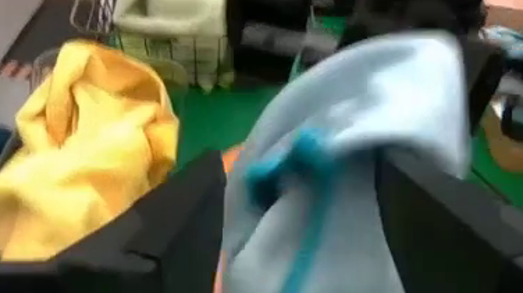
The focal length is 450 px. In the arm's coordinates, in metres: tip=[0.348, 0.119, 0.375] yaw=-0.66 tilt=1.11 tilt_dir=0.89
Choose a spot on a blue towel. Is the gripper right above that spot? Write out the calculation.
Blue towel: pixel (313, 292)
Spot straight below the gripper: (289, 214)
Gap right in the image ≈ 0.007 m
Gap up in the image ≈ -0.014 m
Image right, in the arm's axes = (cos(yaw), sin(yaw)) = (cos(-0.66), sin(-0.66)) = (0.790, -0.613)
Image up, in the arm's axes = (-sin(yaw), cos(yaw)) = (0.613, 0.790)
Move = gap right × image right + gap up × image up = 0.007 × (0.790, -0.613) + (-0.014) × (0.613, 0.790) = (-0.003, -0.015) m
Target = tip + move = (0.348, 0.119) + (-0.003, -0.015) = (0.345, 0.104) m
Length of the move = √((-0.003)² + (-0.015)²) = 0.015 m
Lined up (within 0.02 m)? 0.015 < 0.02, so yes
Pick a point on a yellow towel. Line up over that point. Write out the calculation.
Yellow towel: pixel (96, 121)
Spot straight below the gripper: (289, 214)
Gap right in the image ≈ -0.147 m
Gap up in the image ≈ 0.212 m
Image right, in the arm's axes = (cos(yaw), sin(yaw)) = (cos(-0.66), sin(-0.66)) = (0.790, -0.613)
Image up, in the arm's axes = (-sin(yaw), cos(yaw)) = (0.613, 0.790)
Move = gap right × image right + gap up × image up = -0.147 × (0.790, -0.613) + 0.212 × (0.613, 0.790) = (0.014, 0.258) m
Target = tip + move = (0.348, 0.119) + (0.014, 0.258) = (0.362, 0.377) m
Length of the move = √(0.014² + 0.258²) = 0.258 m
Lined up to begin with (within 0.02 m)? 0.258 ≥ 0.02, so no
